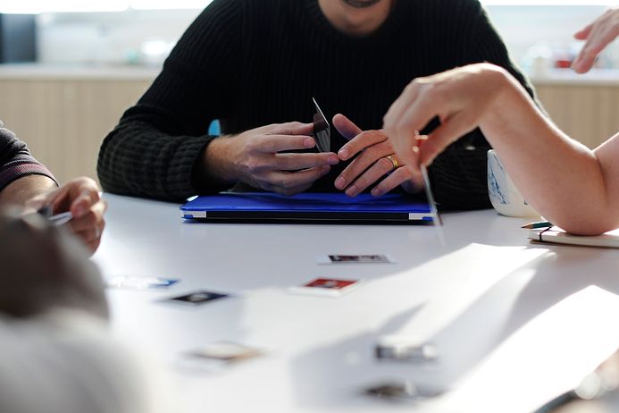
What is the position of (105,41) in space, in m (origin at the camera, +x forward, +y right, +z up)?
(4.53, -1.00, 0.81)

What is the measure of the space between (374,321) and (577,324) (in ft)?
0.70

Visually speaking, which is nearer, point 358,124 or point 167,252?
point 167,252

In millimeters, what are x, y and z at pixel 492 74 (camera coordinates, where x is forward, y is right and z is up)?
(1378, 271, 195)

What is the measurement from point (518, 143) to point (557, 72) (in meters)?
2.31

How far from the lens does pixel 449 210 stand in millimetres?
1793

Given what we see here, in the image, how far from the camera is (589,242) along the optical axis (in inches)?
56.2

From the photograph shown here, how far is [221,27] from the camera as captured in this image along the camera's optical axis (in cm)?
225

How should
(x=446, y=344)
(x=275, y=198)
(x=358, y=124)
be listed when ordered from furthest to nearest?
(x=358, y=124) > (x=275, y=198) > (x=446, y=344)

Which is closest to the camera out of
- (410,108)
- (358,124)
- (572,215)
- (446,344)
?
(446,344)

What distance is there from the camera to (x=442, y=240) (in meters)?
1.47

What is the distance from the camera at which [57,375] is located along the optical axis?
0.39 metres

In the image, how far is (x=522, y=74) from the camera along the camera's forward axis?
7.10 ft

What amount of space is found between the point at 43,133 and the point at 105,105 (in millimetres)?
318

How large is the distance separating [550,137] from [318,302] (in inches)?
24.4

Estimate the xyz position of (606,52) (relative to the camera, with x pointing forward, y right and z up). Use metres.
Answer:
(3.93, 1.25, 0.65)

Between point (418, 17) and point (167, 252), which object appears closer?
point (167, 252)

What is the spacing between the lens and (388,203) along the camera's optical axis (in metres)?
1.70

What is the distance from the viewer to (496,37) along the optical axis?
7.46 ft

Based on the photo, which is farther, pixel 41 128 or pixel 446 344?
pixel 41 128

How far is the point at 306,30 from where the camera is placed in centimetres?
231

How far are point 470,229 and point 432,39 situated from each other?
0.85 meters

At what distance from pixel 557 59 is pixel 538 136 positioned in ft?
8.21
